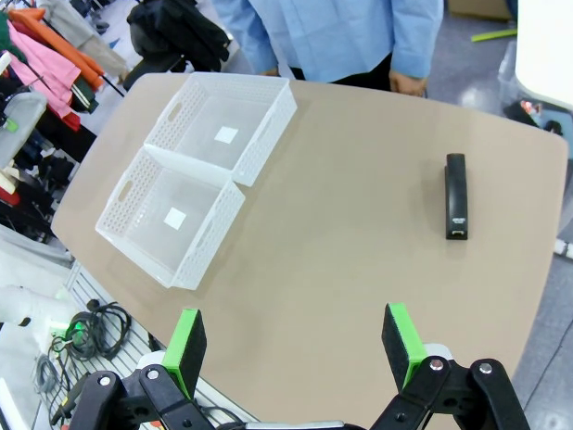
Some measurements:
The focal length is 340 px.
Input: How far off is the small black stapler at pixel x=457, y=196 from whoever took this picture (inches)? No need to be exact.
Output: 16 in
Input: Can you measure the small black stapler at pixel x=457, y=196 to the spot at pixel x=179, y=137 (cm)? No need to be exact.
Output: 61 cm
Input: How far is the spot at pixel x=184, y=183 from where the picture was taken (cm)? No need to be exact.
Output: 69 cm
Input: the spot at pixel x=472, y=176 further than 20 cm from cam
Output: yes
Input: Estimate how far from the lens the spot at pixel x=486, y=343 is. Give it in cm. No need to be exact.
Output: 36 cm
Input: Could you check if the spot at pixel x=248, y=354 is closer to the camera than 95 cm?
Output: yes
